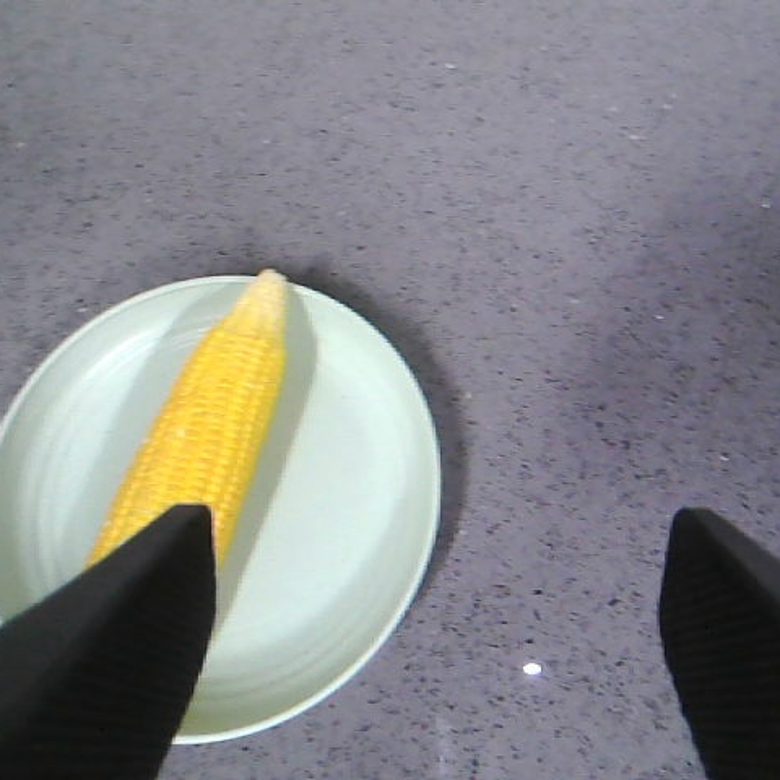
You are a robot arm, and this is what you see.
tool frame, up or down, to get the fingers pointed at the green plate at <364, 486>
down
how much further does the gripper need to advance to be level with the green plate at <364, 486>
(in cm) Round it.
21
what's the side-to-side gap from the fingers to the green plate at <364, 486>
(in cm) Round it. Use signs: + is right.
-3
